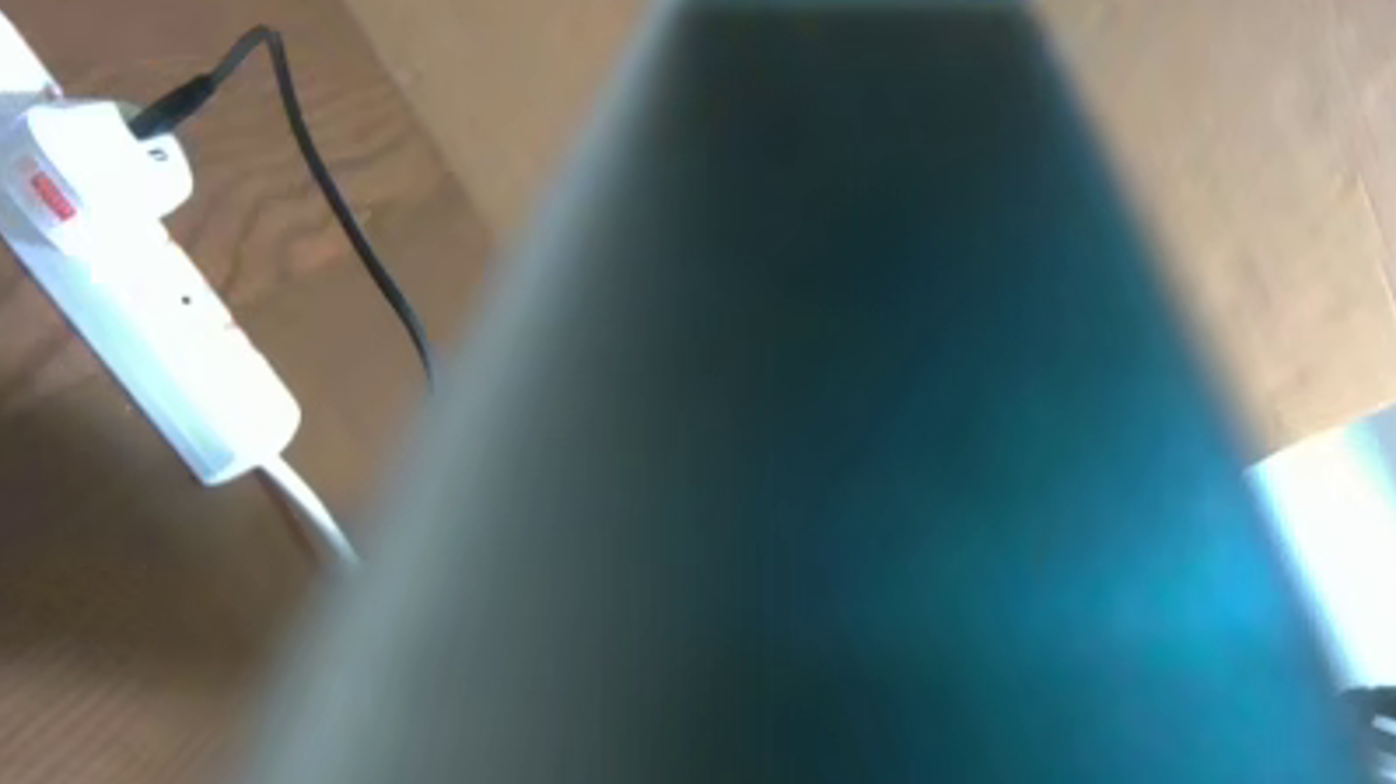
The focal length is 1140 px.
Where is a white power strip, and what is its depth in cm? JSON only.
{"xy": [75, 187], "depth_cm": 41.5}
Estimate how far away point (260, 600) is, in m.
0.483
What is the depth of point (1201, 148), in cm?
81.0
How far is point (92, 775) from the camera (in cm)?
37.7
